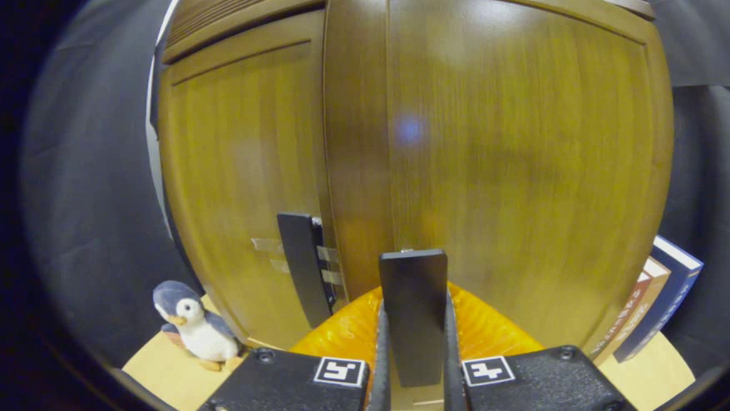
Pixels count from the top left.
sensor-to-point at (447,141) distance ... 15.3 cm
the point at (278,11) observed depth ... 16.0 cm
viewer distance to the point at (583,222) ... 15.5 cm
measured depth of the point at (607,50) ... 9.8 cm
